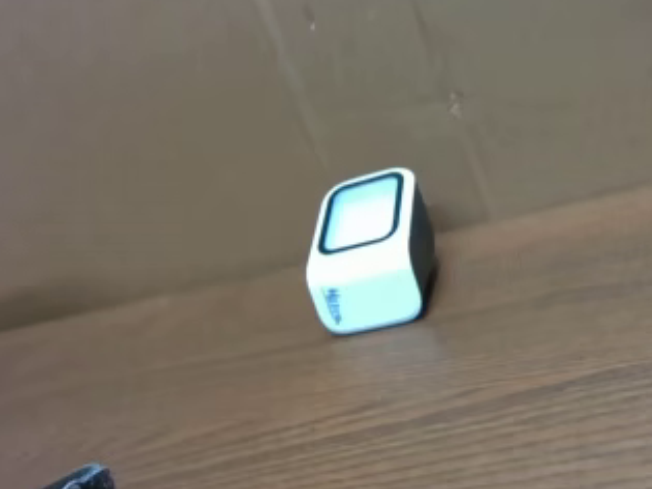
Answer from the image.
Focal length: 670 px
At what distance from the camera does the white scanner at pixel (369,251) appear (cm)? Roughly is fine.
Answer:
52 cm.
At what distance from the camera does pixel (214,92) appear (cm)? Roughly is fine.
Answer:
Close to 70 cm.
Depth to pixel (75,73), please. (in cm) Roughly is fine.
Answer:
Around 75 cm.
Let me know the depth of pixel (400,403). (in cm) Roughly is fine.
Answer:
Around 44 cm.
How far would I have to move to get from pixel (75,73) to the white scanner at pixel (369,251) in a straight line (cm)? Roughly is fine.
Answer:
It's about 41 cm.
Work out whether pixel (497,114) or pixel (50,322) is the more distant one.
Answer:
The farther one is pixel (50,322).
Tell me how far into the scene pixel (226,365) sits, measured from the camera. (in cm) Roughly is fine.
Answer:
Approximately 60 cm.
